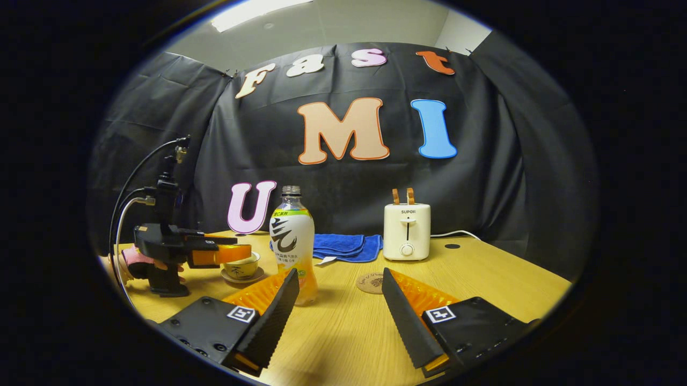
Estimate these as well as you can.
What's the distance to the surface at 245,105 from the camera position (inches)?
Close to 31.9 inches.
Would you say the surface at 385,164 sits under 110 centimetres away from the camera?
yes
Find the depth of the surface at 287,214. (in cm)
Roughly 21.9 centimetres from the viewpoint.
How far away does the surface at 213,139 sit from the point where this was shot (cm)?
82.2 centimetres, roughly.
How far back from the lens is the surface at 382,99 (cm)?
It's 66.1 centimetres away.
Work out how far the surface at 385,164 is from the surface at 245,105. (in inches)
The distance is about 37.5 inches.
